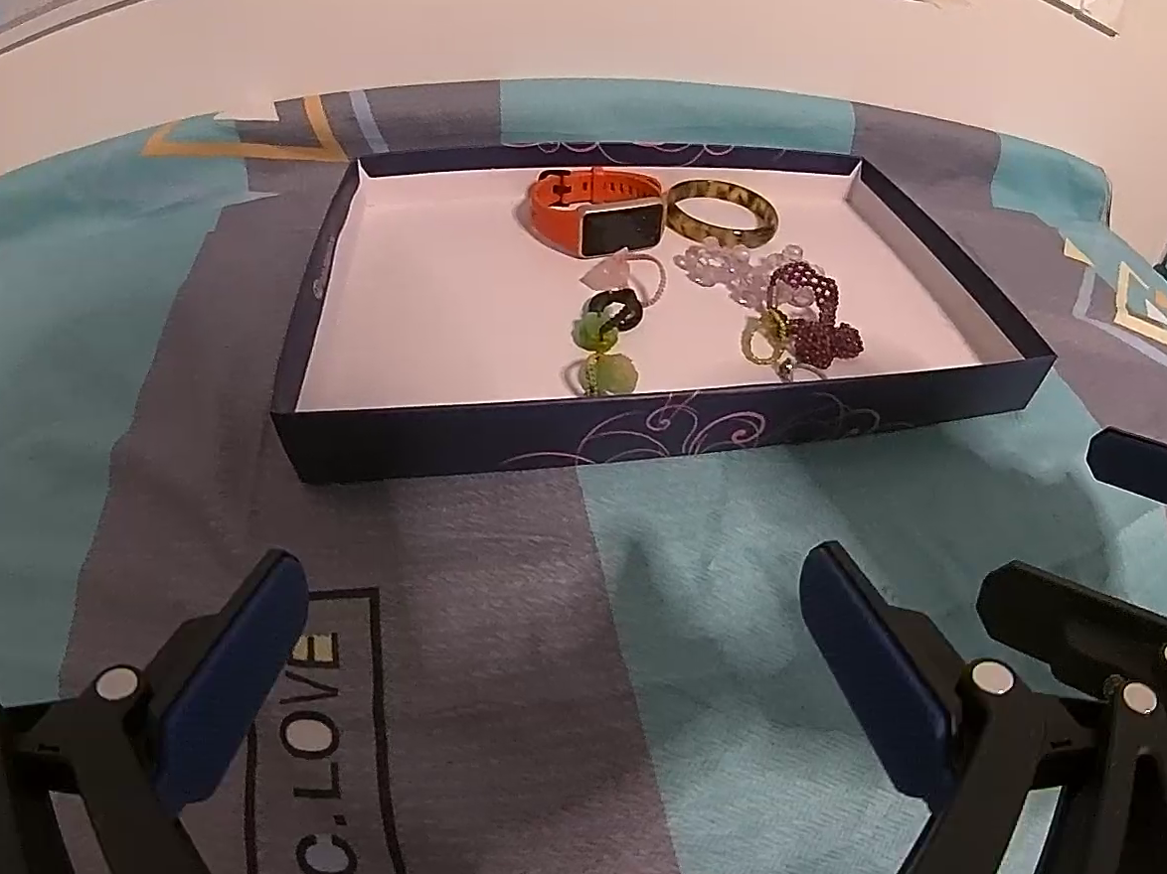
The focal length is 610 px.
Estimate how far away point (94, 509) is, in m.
0.166
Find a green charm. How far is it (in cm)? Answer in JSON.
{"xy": [605, 375], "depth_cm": 20.9}
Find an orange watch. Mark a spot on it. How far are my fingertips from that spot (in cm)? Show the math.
Where the fingertips would meet: pixel (551, 537), depth: about 13.1 cm
Orange watch: pixel (583, 210), depth: about 26.1 cm
Forward = object depth - fingertip depth = 26.1 - 13.1 = 13.0 cm
Right of the fingertips: about 1.4 cm
Down from the fingertips: about -10.8 cm
Distance = sqrt(forward^2 + right^2 + down^2) = sqrt(13.0^2 + 1.4^2 + (-10.8)^2) = 17.0 cm
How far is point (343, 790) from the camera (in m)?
0.115
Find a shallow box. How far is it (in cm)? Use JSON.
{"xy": [428, 353], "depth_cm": 22.7}
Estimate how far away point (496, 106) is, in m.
0.350
